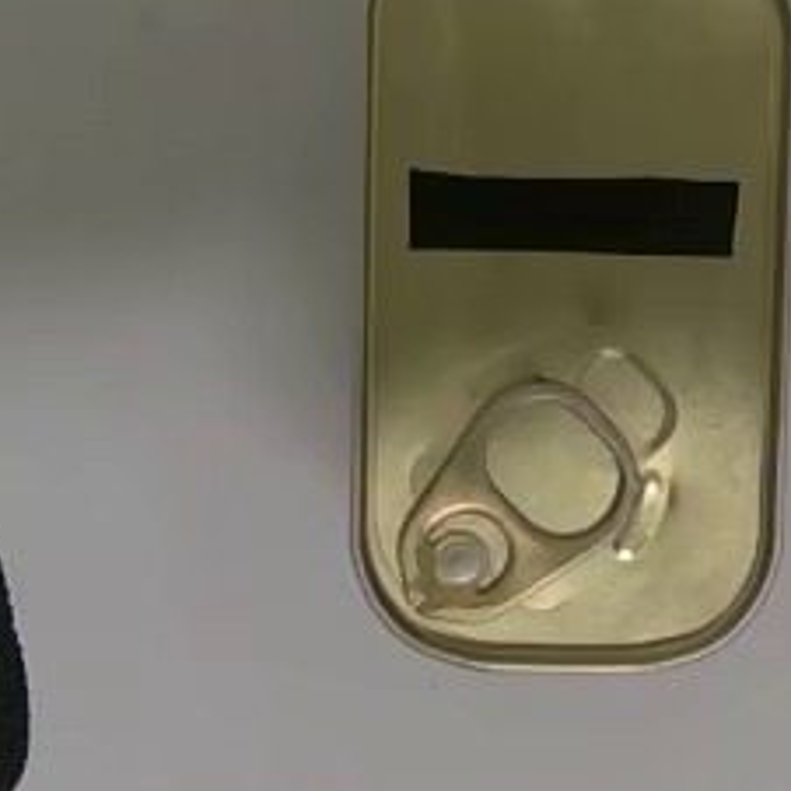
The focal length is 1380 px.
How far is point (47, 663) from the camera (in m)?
0.217
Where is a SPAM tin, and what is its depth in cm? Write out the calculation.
Position in the image: (575, 320)
Opposite edges: (364, 271), (780, 283)
Span in the image = √((780 - 364)² + (283 - 271)²) = 416 px
True span ≈ 5.5 cm
Depth = focal length · true span / span in the image = 1380 · 5.5 / 416 = 18.2 cm
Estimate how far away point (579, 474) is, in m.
0.181
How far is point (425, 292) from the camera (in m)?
0.178
